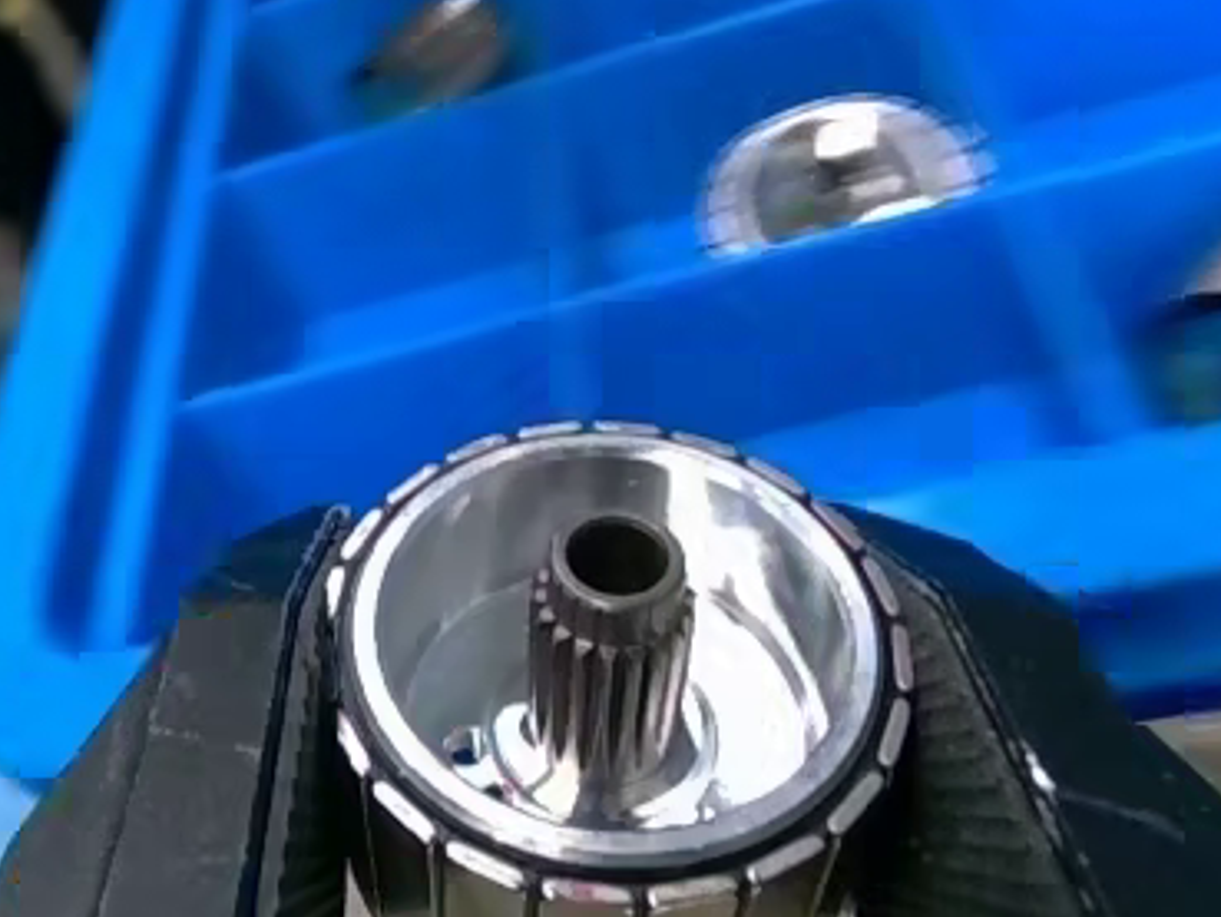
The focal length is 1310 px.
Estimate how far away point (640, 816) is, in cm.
7.8
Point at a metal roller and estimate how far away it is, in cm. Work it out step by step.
Location: (603, 736)
Edge pixels: (346, 764), (909, 711)
Size in the image = sqrt((909 - 346)**2 + (764 - 711)**2) = 565 px
True size ~ 3.3 cm
Distance = focal length * true size / size in the image = 1310 * 3.3 / 565 = 7.7 cm
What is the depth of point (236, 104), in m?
0.212
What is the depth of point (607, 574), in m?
0.082
